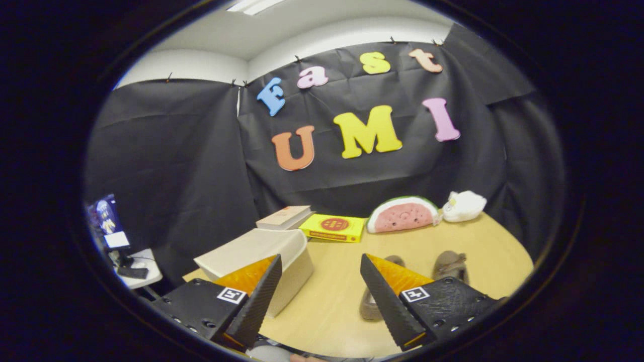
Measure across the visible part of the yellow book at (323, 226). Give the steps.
True size ≈ 25.9 cm
Edge pixels: (301, 224), (362, 231)
Size in the image = sqrt((362 - 301)^2 + (231 - 224)^2) = 61 px
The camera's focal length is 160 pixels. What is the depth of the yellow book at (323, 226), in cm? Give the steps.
Depth = focal length * true size / size in the image = 160 * 25.9 / 61 = 67.9 cm
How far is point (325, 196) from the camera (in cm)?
103.8
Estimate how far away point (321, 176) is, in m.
1.030
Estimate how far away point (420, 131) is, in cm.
78.9
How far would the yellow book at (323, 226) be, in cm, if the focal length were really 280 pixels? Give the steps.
Depth = focal length * true size / size in the image = 280 * 25.9 / 61 = 118.9 cm
